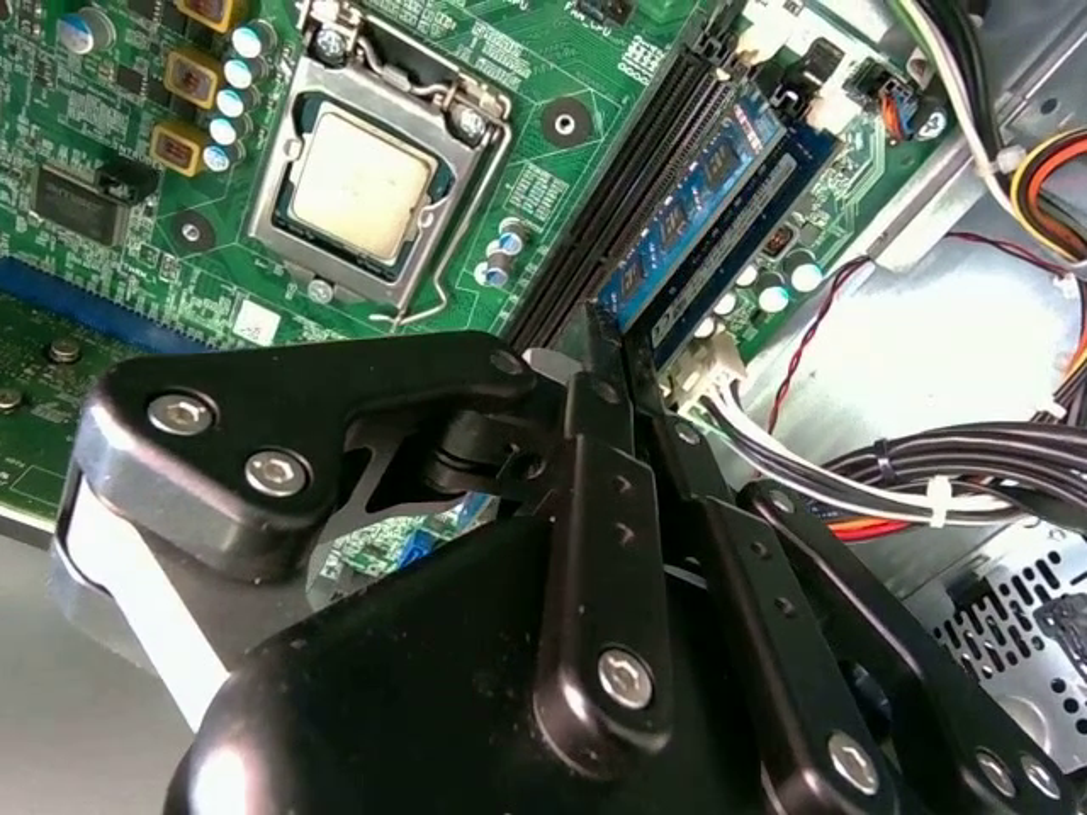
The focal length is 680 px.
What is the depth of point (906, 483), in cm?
16.0
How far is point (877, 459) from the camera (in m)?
0.164
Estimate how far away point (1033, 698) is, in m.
0.231
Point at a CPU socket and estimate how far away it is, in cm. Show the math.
Pixel: (376, 179)
Endpoints: (313, 275), (430, 53)
Size in pixels = sqrt((430 - 313)**2 + (275 - 53)**2) = 251 px
True size ~ 6.5 cm
Depth = focal length * true size / size in pixels = 680 * 6.5 / 251 = 17.6 cm
